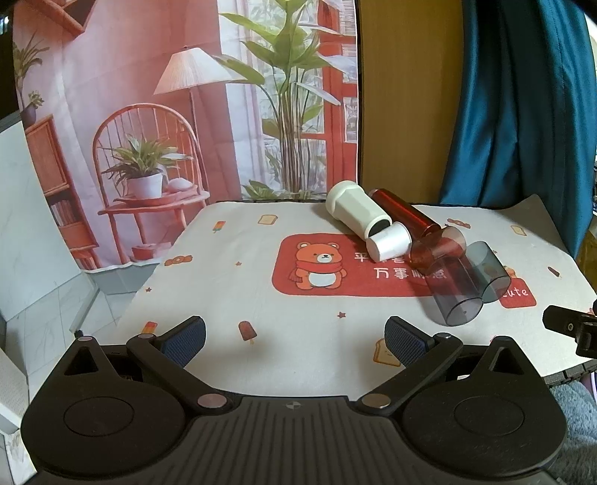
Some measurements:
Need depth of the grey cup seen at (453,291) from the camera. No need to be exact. about 35 centimeters
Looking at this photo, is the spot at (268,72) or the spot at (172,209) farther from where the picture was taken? the spot at (172,209)
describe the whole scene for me A black two-jaw gripper is open over a table with a cream cloth printed with a cartoon bear and snacks. Several cups, some opaque and some see-through, lie in a pile toward the back right. Behind the table are a pink printed room backdrop, a brown panel and a blue curtain.
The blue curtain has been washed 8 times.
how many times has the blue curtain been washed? 8 times
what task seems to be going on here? probably picking up or sorting cups
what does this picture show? An open black gripper facing a jumble of cups on a table covered with a bear-print cloth.
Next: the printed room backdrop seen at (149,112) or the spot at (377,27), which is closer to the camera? the spot at (377,27)
